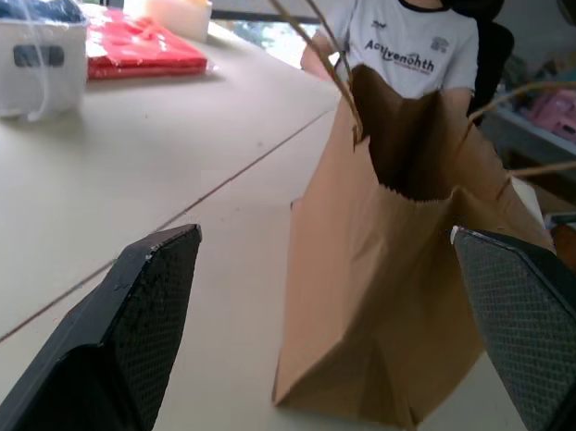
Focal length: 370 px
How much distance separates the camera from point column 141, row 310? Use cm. 6.4 centimetres.
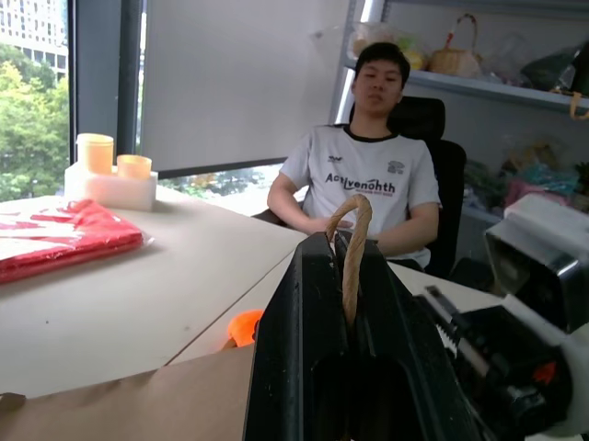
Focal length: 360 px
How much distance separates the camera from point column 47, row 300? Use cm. 38.4 centimetres.
